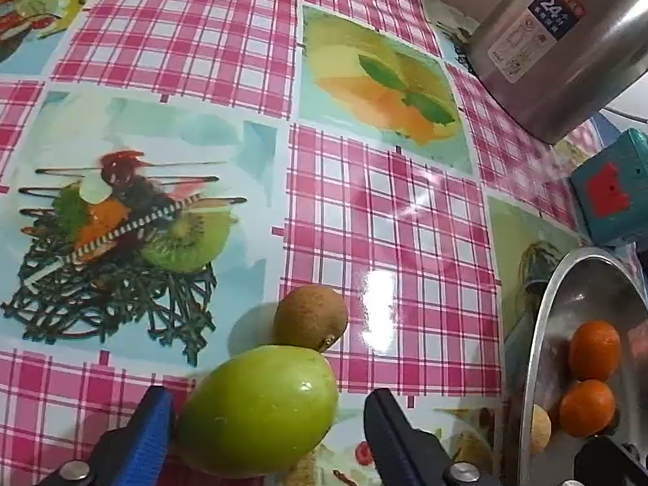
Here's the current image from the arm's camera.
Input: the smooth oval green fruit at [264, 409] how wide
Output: approx. 1.8 in
